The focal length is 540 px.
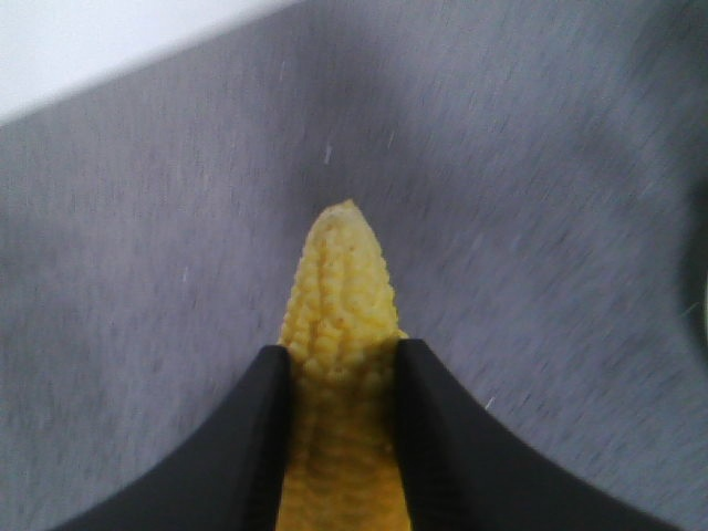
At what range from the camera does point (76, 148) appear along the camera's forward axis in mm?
467

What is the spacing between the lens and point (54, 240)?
45.0 cm

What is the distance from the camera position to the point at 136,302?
16.45 inches

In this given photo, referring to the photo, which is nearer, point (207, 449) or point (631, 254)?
point (207, 449)

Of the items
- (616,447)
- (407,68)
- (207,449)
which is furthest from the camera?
(407,68)

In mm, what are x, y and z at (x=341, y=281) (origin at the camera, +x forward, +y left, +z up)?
(117, 0, -9)

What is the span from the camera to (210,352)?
39.2cm

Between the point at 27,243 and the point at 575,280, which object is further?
the point at 27,243

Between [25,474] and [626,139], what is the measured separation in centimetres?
48.9

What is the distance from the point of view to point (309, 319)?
11.6 centimetres

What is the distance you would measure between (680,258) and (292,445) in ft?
1.032

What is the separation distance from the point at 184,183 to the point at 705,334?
0.374m

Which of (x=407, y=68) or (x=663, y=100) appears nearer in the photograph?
(x=663, y=100)

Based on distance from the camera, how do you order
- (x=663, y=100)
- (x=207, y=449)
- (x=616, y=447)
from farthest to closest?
(x=663, y=100), (x=616, y=447), (x=207, y=449)

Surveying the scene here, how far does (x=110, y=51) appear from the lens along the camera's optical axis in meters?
0.471

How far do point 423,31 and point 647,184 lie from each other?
0.651 ft

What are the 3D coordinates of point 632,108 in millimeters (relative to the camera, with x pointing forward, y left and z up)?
(370, -196, 90)

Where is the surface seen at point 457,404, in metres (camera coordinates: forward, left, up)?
(0.089, -0.019, -0.027)

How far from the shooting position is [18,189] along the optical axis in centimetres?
47.0

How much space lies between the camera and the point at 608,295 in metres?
0.340

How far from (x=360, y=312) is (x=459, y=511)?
5.2 cm

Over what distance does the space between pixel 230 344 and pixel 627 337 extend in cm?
26.0

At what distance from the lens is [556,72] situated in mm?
389
